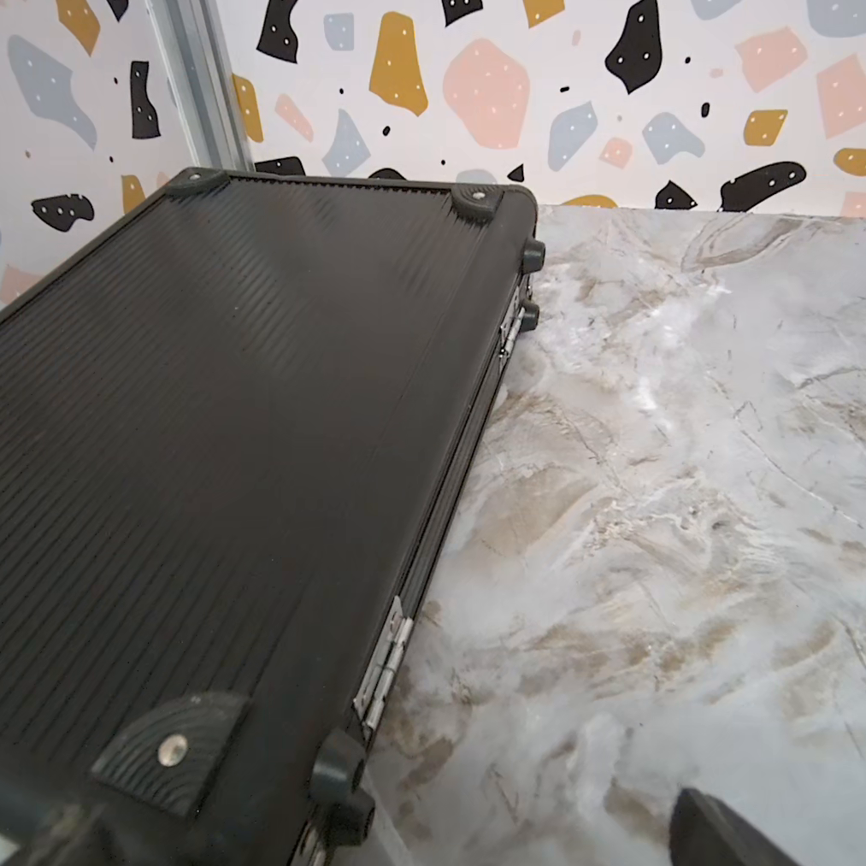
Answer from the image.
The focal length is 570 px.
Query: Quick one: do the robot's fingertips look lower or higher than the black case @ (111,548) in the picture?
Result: lower
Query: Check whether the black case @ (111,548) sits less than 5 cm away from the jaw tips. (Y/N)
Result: N
